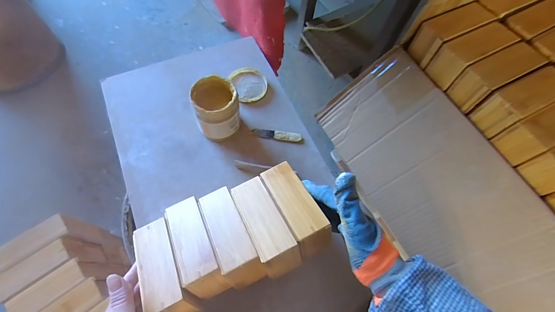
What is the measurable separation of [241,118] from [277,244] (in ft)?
0.956

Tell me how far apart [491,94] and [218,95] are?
1.419 ft

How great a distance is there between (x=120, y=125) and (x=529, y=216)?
708 millimetres

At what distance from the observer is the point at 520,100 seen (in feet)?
1.302

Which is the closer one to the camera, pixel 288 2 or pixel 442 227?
pixel 442 227

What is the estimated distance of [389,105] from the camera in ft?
1.667

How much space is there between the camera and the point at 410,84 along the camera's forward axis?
1.599ft

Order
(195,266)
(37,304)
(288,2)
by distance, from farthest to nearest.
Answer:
(288,2) → (37,304) → (195,266)

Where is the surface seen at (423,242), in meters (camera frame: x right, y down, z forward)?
(0.250, 0.148, 0.480)

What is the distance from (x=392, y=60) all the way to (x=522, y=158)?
0.248 meters

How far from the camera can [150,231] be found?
392 millimetres

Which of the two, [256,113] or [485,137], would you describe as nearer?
[485,137]

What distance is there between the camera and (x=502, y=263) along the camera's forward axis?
422 millimetres

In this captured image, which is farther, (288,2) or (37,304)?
(288,2)

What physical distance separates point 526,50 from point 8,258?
3.169ft

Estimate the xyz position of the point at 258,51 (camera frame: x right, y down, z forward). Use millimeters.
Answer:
(-46, -249, 657)

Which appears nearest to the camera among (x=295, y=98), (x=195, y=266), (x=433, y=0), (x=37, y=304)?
(x=195, y=266)

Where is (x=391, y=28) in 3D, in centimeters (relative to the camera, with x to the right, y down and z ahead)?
(30.5, -34.0, 74.6)

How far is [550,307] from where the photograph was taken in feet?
1.283

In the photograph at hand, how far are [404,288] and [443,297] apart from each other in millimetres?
42

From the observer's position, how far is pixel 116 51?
3.690ft

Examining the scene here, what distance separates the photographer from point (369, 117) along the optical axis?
53.2cm

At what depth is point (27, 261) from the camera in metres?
0.508
